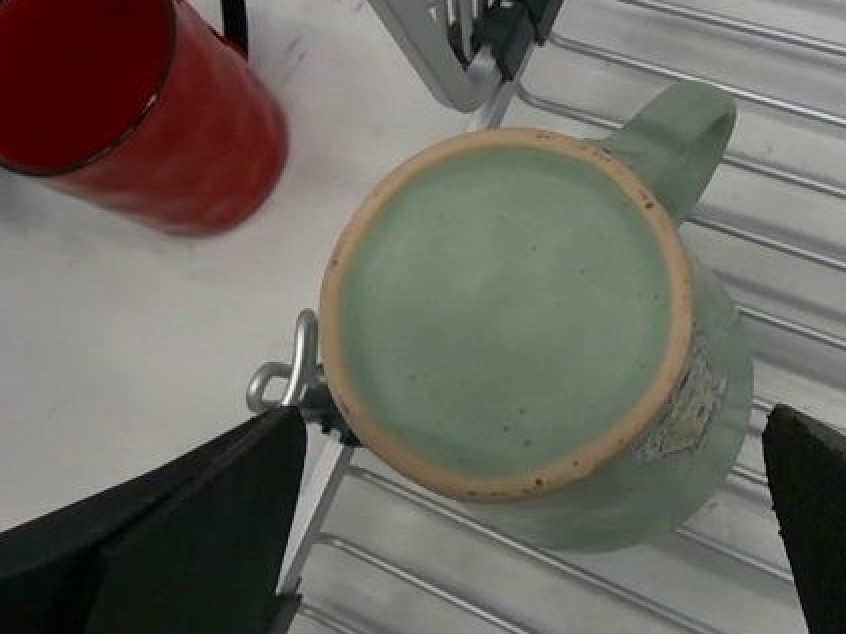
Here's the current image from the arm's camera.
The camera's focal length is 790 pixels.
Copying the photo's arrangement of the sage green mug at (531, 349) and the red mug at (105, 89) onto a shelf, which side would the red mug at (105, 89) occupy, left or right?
left

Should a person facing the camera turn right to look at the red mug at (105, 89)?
yes

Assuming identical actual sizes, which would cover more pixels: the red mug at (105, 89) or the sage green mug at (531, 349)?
the sage green mug

